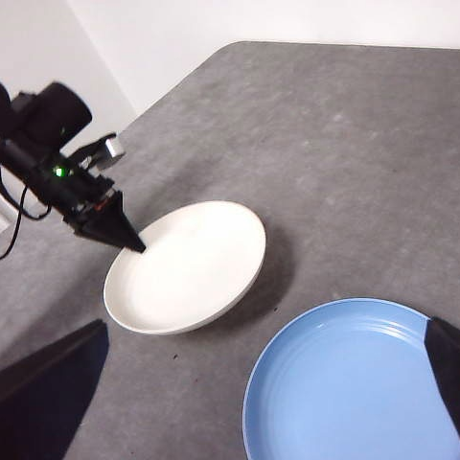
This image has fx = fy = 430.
What move in the gripper's own frame would carry the fingertips to the blue plate at (355, 382)? Tell me briefly. 79 millimeters right, 198 millimeters down and 208 millimeters forward in the gripper frame.
How far do the fingertips need to slide left or right to match up with the white plate at (188, 267)? Tell me briefly. Looks like 96 millimeters left.
how far away is the white plate at (188, 267) from the camera in this shot
Tell me briefly. 530 millimeters.
